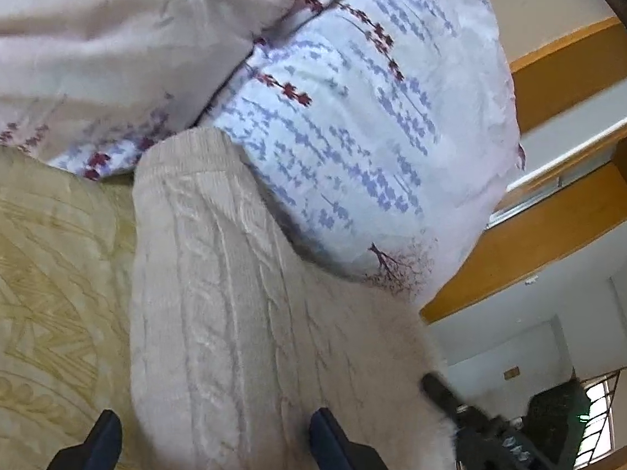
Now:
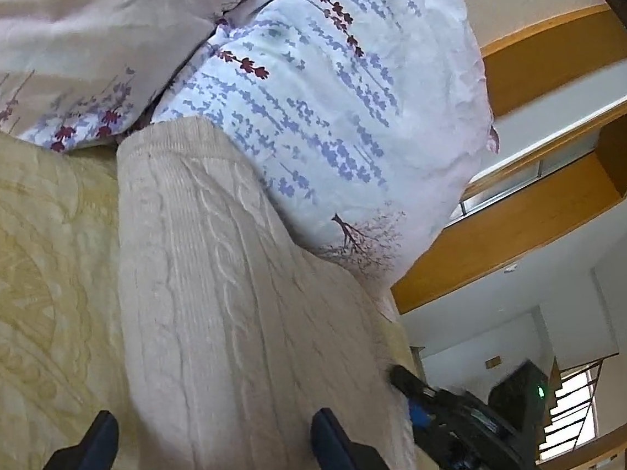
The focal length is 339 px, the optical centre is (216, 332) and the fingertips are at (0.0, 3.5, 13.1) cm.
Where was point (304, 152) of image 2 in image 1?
[345, 182]
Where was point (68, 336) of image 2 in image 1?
[111, 383]
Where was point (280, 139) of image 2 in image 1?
[322, 169]
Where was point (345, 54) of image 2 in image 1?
[386, 79]
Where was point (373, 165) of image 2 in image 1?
[411, 194]
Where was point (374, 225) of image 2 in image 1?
[408, 252]
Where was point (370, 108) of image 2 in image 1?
[410, 135]
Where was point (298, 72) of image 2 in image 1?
[341, 99]
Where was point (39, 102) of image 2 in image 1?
[72, 128]
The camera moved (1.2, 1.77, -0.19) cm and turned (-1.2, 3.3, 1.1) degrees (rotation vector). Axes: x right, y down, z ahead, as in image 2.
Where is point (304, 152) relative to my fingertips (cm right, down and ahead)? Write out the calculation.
In image 1: (345, 182)
Lens distortion: too large to triangulate
Depth: about 20.6 cm
Right of the camera: about 6.1 cm
Down from the camera: about -12.5 cm
From the fingertips = (right, down, depth) - fingertips = (6.1, -12.5, 20.6) - (0.0, 3.5, 13.1) = (6.1, -16.0, 7.5) cm
Is that point where the fingertips would close? no
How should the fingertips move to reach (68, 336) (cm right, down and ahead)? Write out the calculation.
In image 1: (111, 383)
Lens distortion: small
Corrected for the turn = (111, 383) rotated by (1.2, -3.3, -1.1) degrees = (91, 379)
Shift in y = 379 - 336 = 43 px
Pixels from centre = 379 - 332 = 47 px
Depth = (focal length * move down - pixels from centre * move ahead) / shift = (339 * 1.77 - 47 * (-0.19)) / 43 = (600.03 - (-8.93)) / 43 = 608.96 / 43 = 14.2 cm
Right of the camera: about -6.7 cm
Down from the camera: about 0.2 cm
From the fingertips = (right, down, depth) - fingertips = (-6.7, 0.2, 14.2) - (0.0, 3.5, 13.1) = (-6.7, -3.3, 1.1) cm
Is that point where the fingertips would close? no
